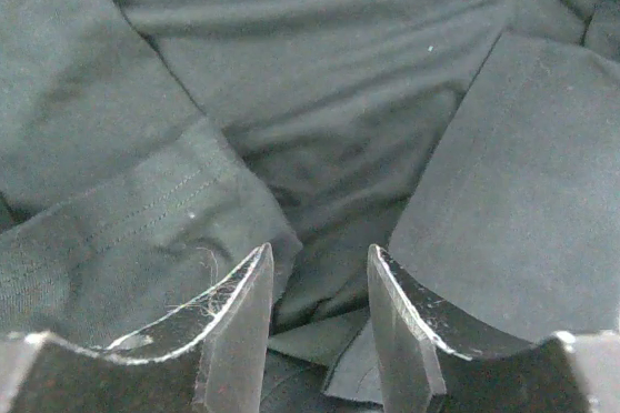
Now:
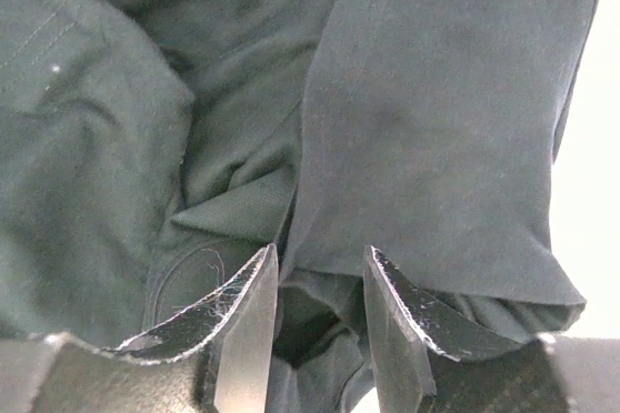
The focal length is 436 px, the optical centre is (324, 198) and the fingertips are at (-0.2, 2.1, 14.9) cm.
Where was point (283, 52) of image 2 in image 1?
[380, 202]
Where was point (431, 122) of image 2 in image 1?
[509, 270]
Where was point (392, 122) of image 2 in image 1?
[473, 266]
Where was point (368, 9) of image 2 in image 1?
[462, 161]
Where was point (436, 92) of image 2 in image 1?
[517, 243]
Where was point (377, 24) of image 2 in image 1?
[469, 176]
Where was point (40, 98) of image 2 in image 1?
[174, 236]
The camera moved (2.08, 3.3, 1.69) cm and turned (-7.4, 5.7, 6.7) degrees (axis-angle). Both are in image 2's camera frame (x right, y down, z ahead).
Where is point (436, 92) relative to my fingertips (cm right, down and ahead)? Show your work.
Match in image 1: (517, 243)
Lens distortion: small
Corrected for the turn = (517, 243) rotated by (7.4, -5.7, -6.7) degrees = (467, 167)
Parallax in y = 167 - 92 = 75 px
Pixels from centre = 167 - 198 = -31 px
Depth = (focal length × move down - pixels from centre × move ahead) / parallax = (436 × 3.3 - (-31) × 1.69) / 75 = (1438.8 - (-52.39)) / 75 = 1491.19 / 75 = 19.9 cm
Right of the camera = (x - centre x) × depth / focal length = (436 - 324) × 19.9 / 436 = 5.1 cm
Down from the camera = (y - centre y) × depth / focal length = (92 - 198) × 19.9 / 436 = -4.8 cm
From the fingertips = (right, down, depth) - fingertips = (5.1, -4.8, 19.9) - (-0.2, 2.1, 14.9) = (5.3, -6.9, 5.0) cm
Between the fingers? no
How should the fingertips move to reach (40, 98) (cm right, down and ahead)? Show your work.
Match in image 1: (174, 236)
Lens distortion: small
Corrected for the turn = (174, 236) rotated by (7.4, -5.7, -6.7) degrees = (127, 200)
Parallax in y = 200 - 98 = 102 px
Pixels from centre = 200 - 198 = 2 px
Depth = (focal length × move down - pixels from centre × move ahead) / parallax = (436 × 3.3 - 2 × 1.69) / 102 = (1438.8 - 3.38) / 102 = 1435.42 / 102 = 14.1 cm
Right of the camera = (x - centre x) × depth / focal length = (40 - 324) × 14.1 / 436 = -9.2 cm
Down from the camera = (y - centre y) × depth / focal length = (98 - 198) × 14.1 / 436 = -3.2 cm
From the fingertips = (right, down, depth) - fingertips = (-9.2, -3.2, 14.1) - (-0.2, 2.1, 14.9) = (-9.0, -5.3, -0.8) cm
Between the fingers? no
